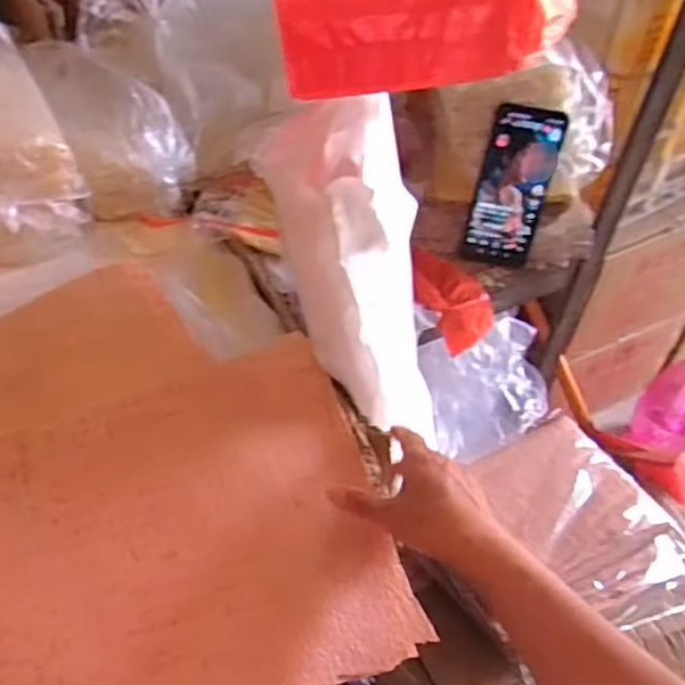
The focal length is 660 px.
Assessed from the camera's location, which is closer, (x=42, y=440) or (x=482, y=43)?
(x=482, y=43)

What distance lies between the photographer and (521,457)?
90.9cm

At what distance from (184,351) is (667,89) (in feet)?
1.681

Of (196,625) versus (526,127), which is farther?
(526,127)

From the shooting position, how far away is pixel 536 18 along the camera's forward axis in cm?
32.4

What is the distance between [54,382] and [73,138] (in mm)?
384

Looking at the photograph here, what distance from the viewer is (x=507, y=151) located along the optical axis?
767 mm

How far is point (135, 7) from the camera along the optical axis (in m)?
1.002

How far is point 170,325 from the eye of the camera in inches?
23.32

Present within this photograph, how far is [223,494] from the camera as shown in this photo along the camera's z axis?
0.486 meters

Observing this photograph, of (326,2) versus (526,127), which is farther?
(526,127)

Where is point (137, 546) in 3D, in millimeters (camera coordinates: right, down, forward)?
(-151, 149, 452)

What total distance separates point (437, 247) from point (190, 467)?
17.34 inches

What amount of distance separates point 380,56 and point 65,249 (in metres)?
0.545

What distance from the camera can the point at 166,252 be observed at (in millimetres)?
755

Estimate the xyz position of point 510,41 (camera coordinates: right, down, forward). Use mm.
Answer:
(69, -124, 326)

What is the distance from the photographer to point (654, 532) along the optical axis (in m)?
0.877

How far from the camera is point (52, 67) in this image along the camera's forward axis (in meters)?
0.865

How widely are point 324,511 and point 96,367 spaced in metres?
0.235

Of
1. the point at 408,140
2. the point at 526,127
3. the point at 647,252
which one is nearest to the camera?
the point at 526,127

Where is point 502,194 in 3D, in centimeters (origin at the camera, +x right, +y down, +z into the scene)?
(16.7, -14.9, 78.2)

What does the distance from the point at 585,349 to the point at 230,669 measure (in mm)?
875

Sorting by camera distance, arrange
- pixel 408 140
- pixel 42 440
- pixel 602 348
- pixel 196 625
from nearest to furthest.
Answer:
pixel 196 625 → pixel 42 440 → pixel 408 140 → pixel 602 348
